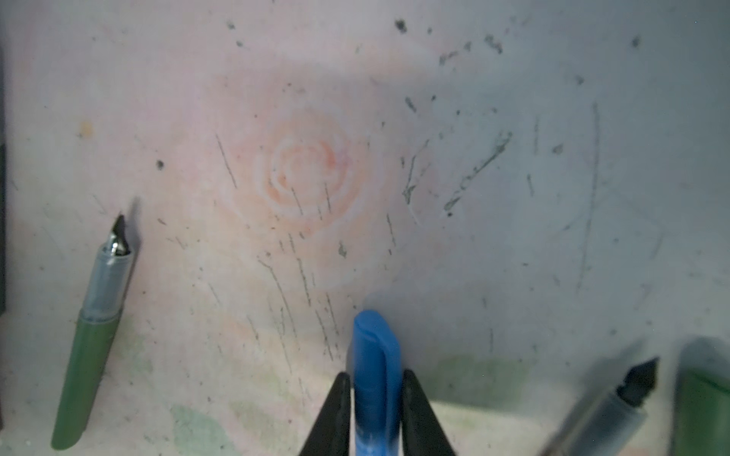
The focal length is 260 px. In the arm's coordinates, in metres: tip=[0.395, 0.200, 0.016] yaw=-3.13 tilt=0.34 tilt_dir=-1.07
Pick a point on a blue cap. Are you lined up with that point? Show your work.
Blue cap: pixel (376, 347)
Where the gripper would land: (370, 382)
Error right in the picture ≈ 0.003 m
Error up in the picture ≈ 0.017 m
Picture right, in the arm's axes = (cos(yaw), sin(yaw)) = (cos(-3.13), sin(-3.13)) = (-1.000, -0.012)
Picture up, in the arm's axes = (-sin(yaw), cos(yaw)) = (0.012, -1.000)
Move = error right × picture right + error up × picture up = 0.003 × (-1.000, -0.012) + 0.017 × (0.012, -1.000) = (-0.003, -0.017) m
Target = tip + move = (0.395, 0.200) + (-0.003, -0.017) = (0.392, 0.183) m
Length of the move = √((-0.003)² + (-0.017)²) = 0.017 m
Lined up (within 0.02 m)? 0.017 < 0.02, so yes
